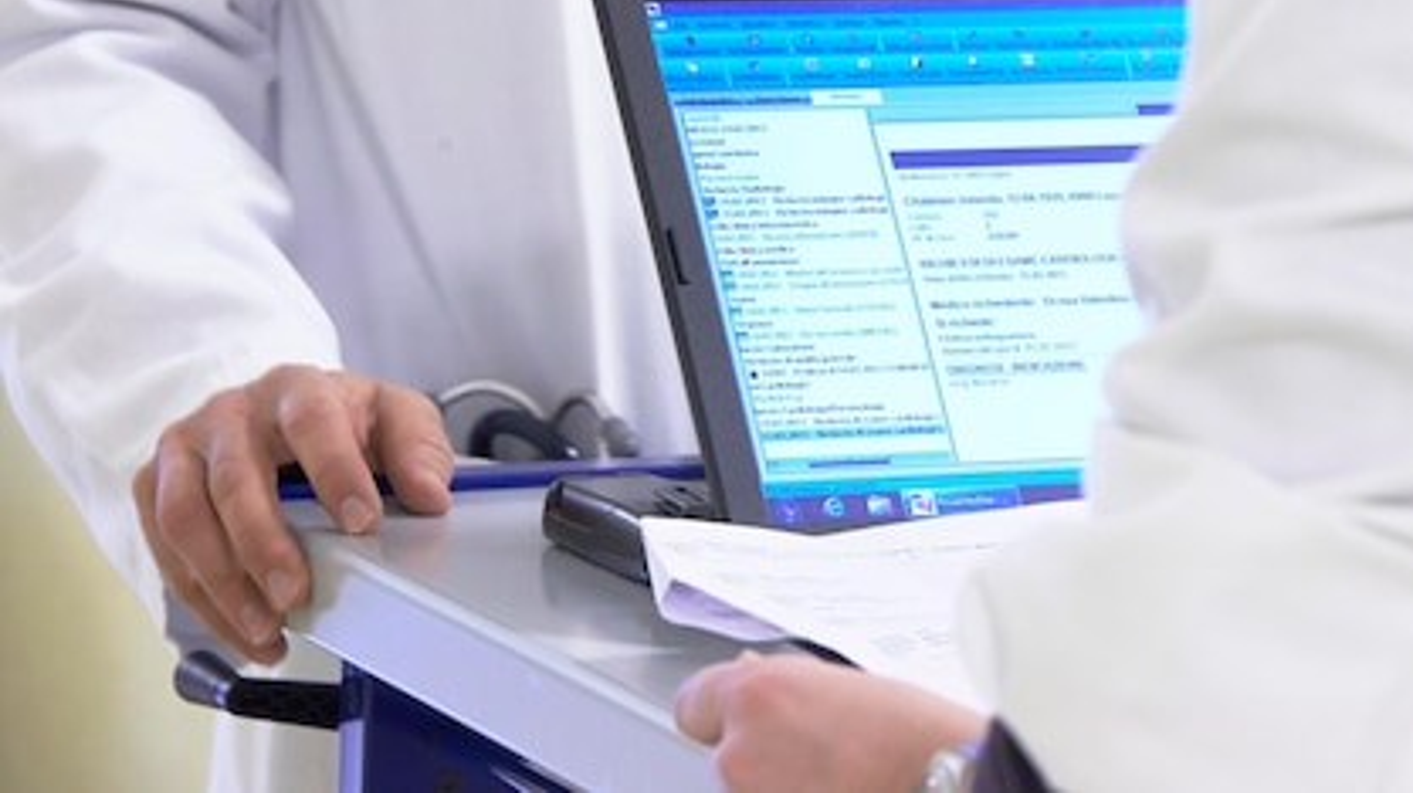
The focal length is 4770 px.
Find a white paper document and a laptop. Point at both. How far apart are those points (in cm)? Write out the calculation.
White paper document: pixel (838, 584), depth ≈ 174.2 cm
Laptop: pixel (892, 205), depth ≈ 190.0 cm
Difference in the image plane ≈ 13.5 cm
Depth difference = 190.0 - 174.2 = 15.8 cm
Straight-line distance = √(difference in the image plane² + depth difference²) = √(13.5² + 15.8²) = 20.8 cm
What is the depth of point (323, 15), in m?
2.23
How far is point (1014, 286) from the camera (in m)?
1.91
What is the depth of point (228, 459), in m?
1.88
